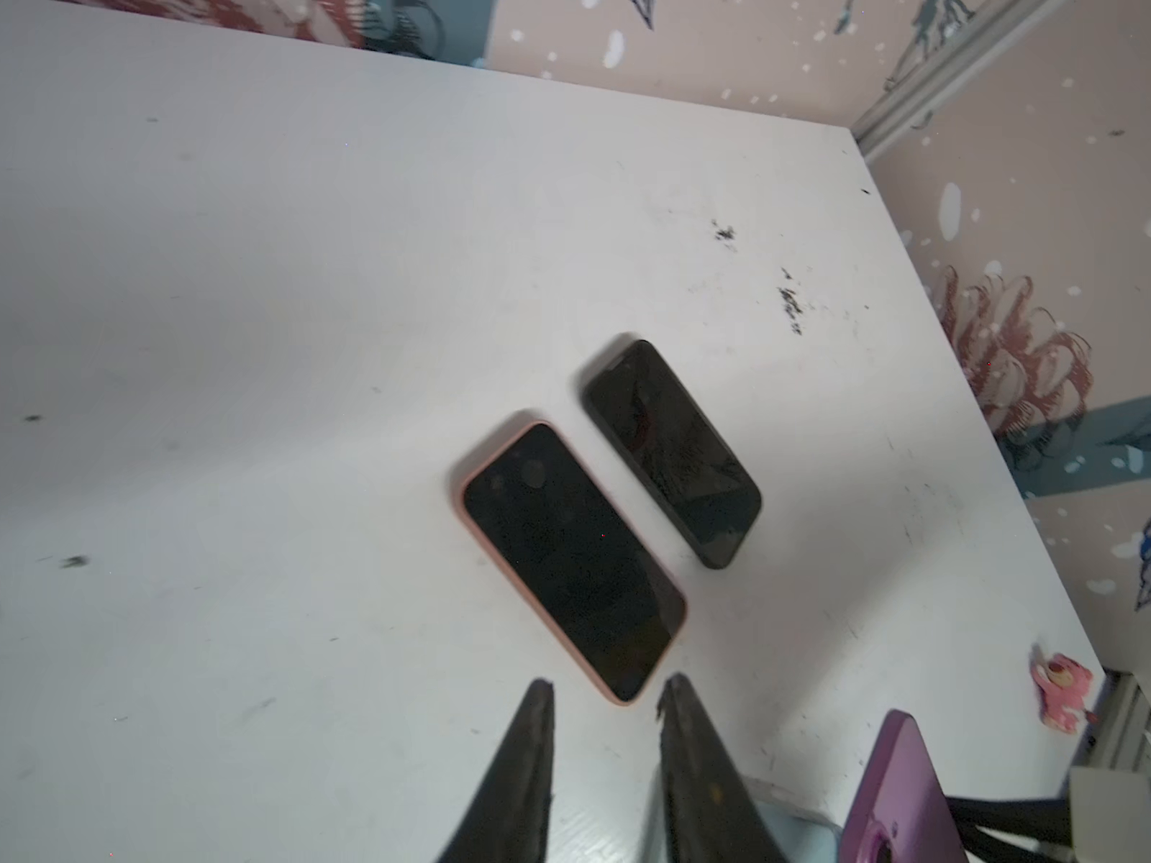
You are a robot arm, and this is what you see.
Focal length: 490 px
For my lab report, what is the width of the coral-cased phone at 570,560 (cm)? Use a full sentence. The physical width of the coral-cased phone at 570,560 comes out to 7.2 cm.
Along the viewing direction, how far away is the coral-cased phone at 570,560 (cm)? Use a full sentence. The z-distance from the camera to the coral-cased phone at 570,560 is 27.3 cm.
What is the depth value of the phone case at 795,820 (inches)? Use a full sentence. From where the picture was taken, the phone case at 795,820 is about 12.0 in away.
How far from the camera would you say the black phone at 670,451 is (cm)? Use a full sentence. The black phone at 670,451 sits 33.2 cm from the camera.
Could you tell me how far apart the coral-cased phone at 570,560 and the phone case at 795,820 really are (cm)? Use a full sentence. From the coral-cased phone at 570,560 to the phone case at 795,820 it is 21.7 cm.
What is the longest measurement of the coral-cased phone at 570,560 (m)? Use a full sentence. In real life, the coral-cased phone at 570,560 is about 0.148 m long.
